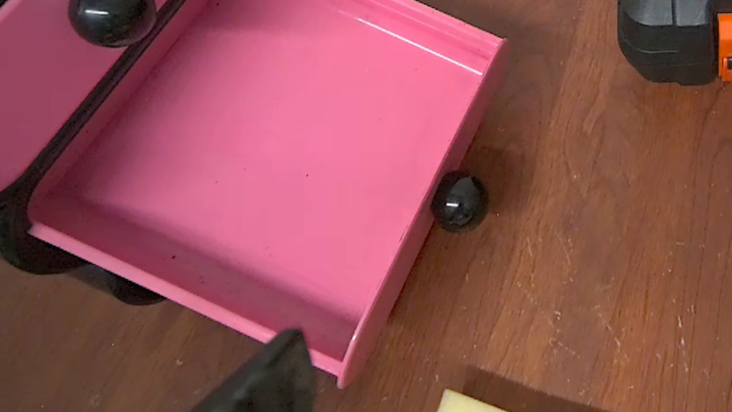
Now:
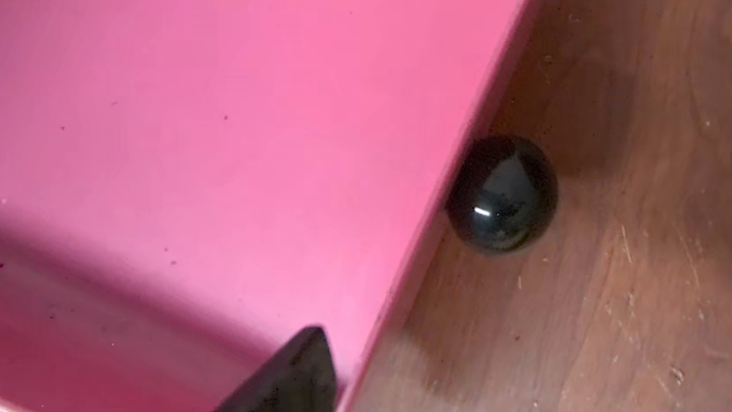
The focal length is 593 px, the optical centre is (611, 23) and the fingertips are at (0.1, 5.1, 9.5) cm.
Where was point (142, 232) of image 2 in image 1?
[254, 238]
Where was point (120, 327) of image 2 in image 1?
[238, 288]
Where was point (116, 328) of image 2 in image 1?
[236, 289]
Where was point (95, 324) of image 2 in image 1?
[225, 286]
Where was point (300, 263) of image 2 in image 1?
[340, 252]
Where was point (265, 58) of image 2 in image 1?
[332, 143]
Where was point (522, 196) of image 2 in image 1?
[472, 197]
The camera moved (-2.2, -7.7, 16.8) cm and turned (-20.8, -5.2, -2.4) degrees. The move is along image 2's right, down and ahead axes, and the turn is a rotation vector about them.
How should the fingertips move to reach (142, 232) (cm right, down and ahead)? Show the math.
Same point in image 1: (254, 238)
Lens distortion: small
Without the rotation = (254, 238) rotated by (20.8, 5.2, 2.4) degrees = (337, -3)
Disparity in y = -3 - 232 = -235 px
Pixels from centre = -3 - 23 = -26 px
Depth = (focal length · move down - pixels from centre · move ahead) / disparity = (593 · (-7.7) - (-26) · 16.8) / (-235) = (-4566.1 - (-436.8)) / (-235) = -4129.3 / (-235) = 17.6 cm
Right of the camera ≈ -13.9 cm
Down from the camera ≈ 5.8 cm
Offset = (right, down, depth) - fingertips = (-13.9, 5.8, 17.6) - (0.1, 5.1, 9.5) = (-14.0, 0.7, 8.1) cm
Between the fingers? no
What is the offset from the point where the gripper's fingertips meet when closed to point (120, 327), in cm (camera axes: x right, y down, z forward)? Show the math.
Same point in image 1: (238, 288)
Lens distortion: small
Without the rotation = (238, 288) rotated by (20.8, 5.2, 2.4) degrees = (330, 38)
Disparity in y = 38 - 327 = -289 px
Pixels from centre = 38 - 23 = 15 px
Depth = (focal length · move down - pixels from centre · move ahead) / disparity = (593 · (-7.7) - 15 · 16.8) / (-289) = (-4566.1 - 252) / (-289) = -4818.1 / (-289) = 16.7 cm
Right of the camera ≈ -13.8 cm
Down from the camera ≈ 8.0 cm
Offset = (right, down, depth) - fingertips = (-13.8, 8.0, 16.7) - (0.1, 5.1, 9.5) = (-13.9, 2.9, 7.2) cm
Between the fingers? no
